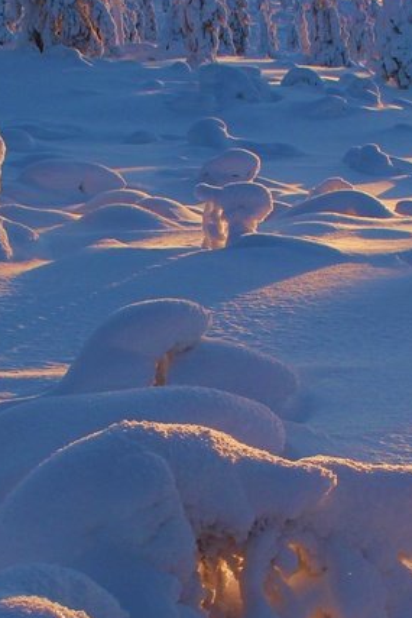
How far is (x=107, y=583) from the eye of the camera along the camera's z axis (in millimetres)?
2174

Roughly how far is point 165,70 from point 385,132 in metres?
7.83

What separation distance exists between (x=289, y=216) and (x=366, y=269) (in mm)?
3646

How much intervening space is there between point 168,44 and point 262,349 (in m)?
55.7

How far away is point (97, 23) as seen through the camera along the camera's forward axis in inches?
1261

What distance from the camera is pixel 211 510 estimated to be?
7.77 feet

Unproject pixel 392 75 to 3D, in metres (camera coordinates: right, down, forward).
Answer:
(6.79, -8.44, 43.42)

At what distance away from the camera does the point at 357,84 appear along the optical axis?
32.7 m

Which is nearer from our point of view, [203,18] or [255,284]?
[255,284]

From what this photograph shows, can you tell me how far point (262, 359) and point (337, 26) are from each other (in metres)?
51.5

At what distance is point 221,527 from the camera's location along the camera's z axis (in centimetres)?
239

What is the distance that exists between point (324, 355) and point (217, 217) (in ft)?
11.7

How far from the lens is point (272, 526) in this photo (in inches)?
96.8

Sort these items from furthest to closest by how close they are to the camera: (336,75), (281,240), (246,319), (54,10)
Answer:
(336,75) > (54,10) > (281,240) > (246,319)

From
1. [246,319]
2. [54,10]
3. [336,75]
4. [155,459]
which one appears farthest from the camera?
[336,75]

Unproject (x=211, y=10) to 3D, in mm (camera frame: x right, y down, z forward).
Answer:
(183, -10091, 40532)

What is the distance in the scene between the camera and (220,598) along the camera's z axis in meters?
2.50

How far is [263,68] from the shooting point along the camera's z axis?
39.8 m

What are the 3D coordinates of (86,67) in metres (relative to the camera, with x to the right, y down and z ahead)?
(-2.93, -5.85, 28.80)

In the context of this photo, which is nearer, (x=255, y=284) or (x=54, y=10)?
(x=255, y=284)

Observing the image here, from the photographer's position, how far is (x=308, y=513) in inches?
99.2

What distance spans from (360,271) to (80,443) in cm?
634

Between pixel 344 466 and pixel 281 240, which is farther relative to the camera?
pixel 281 240
